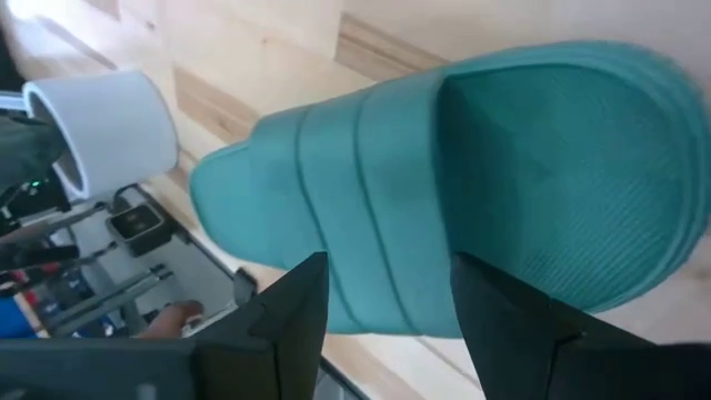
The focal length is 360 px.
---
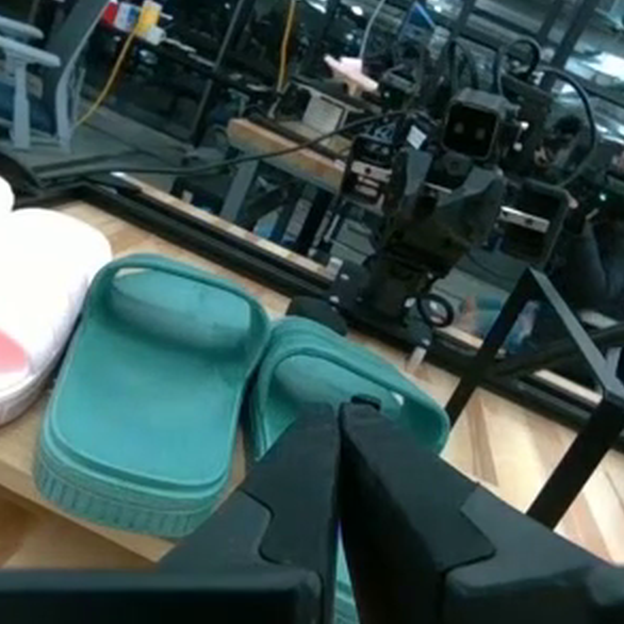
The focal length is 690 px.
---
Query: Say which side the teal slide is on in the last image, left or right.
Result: left
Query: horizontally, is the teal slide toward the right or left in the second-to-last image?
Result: right
